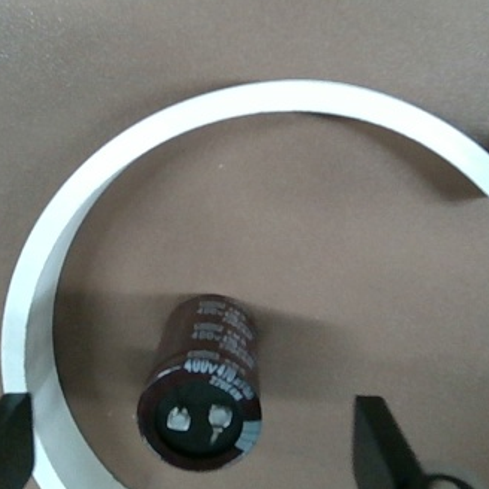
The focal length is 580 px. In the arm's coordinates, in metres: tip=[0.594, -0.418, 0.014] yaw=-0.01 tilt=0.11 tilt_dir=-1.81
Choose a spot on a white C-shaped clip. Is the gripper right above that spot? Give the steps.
White C-shaped clip: pixel (240, 108)
Spot straight below the gripper: (193, 432)
Error right in the picture ≈ 0.015 m
Error up in the picture ≈ 0.090 m
Picture right, in the arm's axes = (cos(yaw), sin(yaw)) = (cos(-0.01), sin(-0.01)) = (1.000, -0.010)
Picture up, in the arm's axes = (-sin(yaw), cos(yaw)) = (0.010, 1.000)
Move = error right × picture right + error up × picture up = 0.015 × (1.000, -0.010) + 0.090 × (0.010, 1.000) = (0.016, 0.090) m
New position = tip + move = (0.594, -0.418) + (0.016, 0.090) = (0.610, -0.328) m
Distance to move = √(0.016² + 0.090²) = 0.091 m
Lined up (within 0.02 m)? 0.091 ≥ 0.02, so no
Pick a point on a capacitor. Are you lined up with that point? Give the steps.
Capacitor: pixel (199, 383)
Spot straight below the gripper: (193, 432)
Error right in the picture ≈ 0.004 m
Error up in the picture ≈ 0.027 m
Picture right, in the arm's axes = (cos(yaw), sin(yaw)) = (cos(-0.01), sin(-0.01)) = (1.000, -0.010)
Picture up, in the arm's axes = (-sin(yaw), cos(yaw)) = (0.010, 1.000)
Move = error right × picture right + error up × picture up = 0.004 × (1.000, -0.010) + 0.027 × (0.010, 1.000) = (0.004, 0.027) m
New position = tip + move = (0.594, -0.418) + (0.004, 0.027) = (0.598, -0.391) m
Distance to move = √(0.004² + 0.027²) = 0.027 m
Lined up (within 0.02 m)? 0.027 ≥ 0.02, so no
